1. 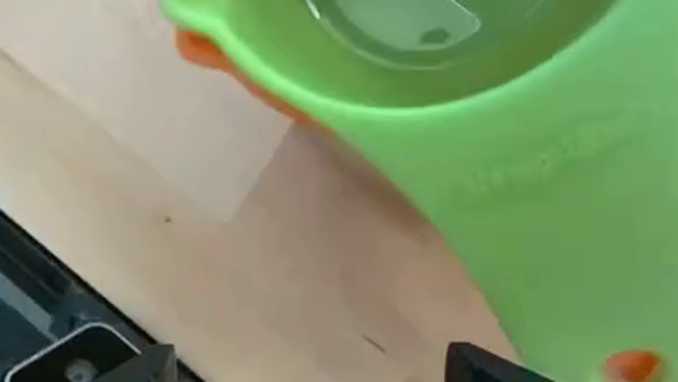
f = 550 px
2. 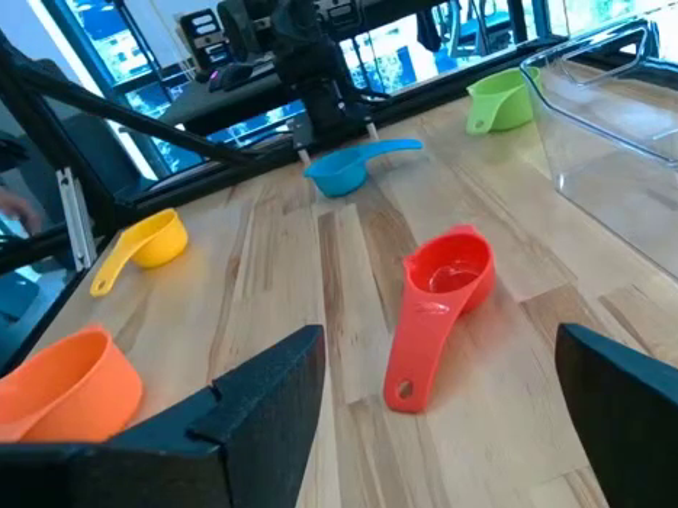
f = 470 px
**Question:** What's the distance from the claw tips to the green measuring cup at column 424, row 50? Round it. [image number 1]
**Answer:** Looks like 7 centimeters.

